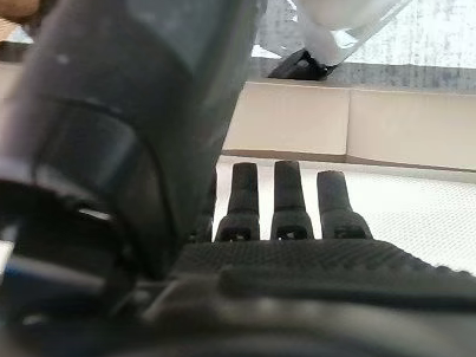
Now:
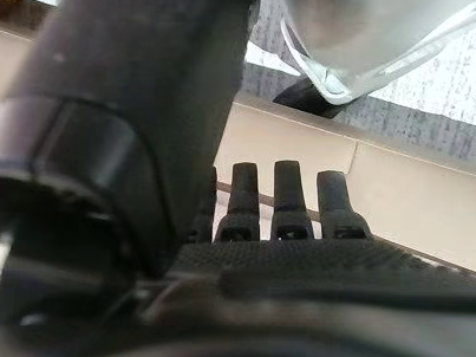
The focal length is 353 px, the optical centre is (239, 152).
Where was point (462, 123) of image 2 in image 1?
[427, 67]
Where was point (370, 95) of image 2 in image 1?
[346, 60]
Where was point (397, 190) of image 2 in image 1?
[392, 128]
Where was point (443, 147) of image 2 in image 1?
[416, 91]
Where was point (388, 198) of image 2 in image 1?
[386, 136]
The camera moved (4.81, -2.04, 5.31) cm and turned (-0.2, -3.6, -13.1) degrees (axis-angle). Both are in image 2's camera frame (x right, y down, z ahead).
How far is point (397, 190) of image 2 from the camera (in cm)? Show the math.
Same point in image 1: (392, 128)
Lens distortion: small
Corrected for the turn = (392, 128) rotated by (0.2, 3.6, 13.1) degrees = (421, 165)
Parallax in y = 165 − 190 = -25 px
Pixels from centre = 165 − 152 = 13 px
Depth = (focal length × move down − pixels from centre × move ahead) / parallax = (353 × (-2.04) − 13 × 5.31) / (-25) = (-720.12 − 69.03) / (-25) = -789.15 / (-25) = 31.6 cm
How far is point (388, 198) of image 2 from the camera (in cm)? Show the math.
Same point in image 1: (386, 136)
Lens distortion: small
Corrected for the turn = (386, 136) rotated by (0.2, 3.6, 13.1) degrees = (413, 172)
Parallax in y = 172 − 198 = -26 px
Pixels from centre = 172 − 152 = 20 px
Depth = (focal length × move down − pixels from centre × move ahead) / parallax = (353 × (-2.04) − 20 × 5.31) / (-26) = (-720.12 − 106.2) / (-26) = -826.32 / (-26) = 31.8 cm
